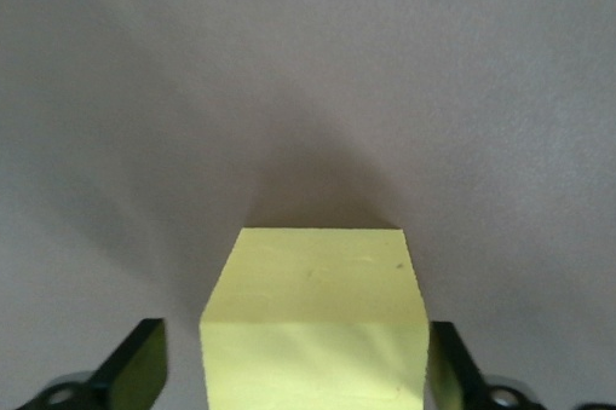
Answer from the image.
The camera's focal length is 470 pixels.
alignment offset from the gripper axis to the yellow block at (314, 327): Right 0.7 cm, then up 2.4 cm.
